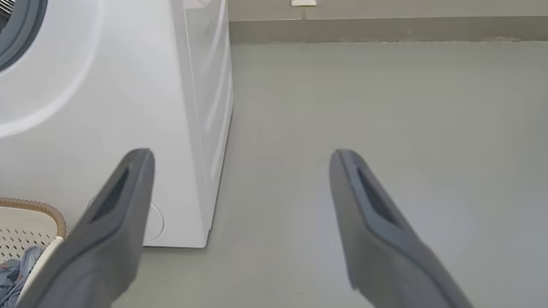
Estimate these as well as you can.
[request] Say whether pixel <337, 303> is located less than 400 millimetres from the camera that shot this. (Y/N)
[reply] N.
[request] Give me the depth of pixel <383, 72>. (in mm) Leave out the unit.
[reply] 1074
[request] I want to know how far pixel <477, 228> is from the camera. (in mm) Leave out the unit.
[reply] 701
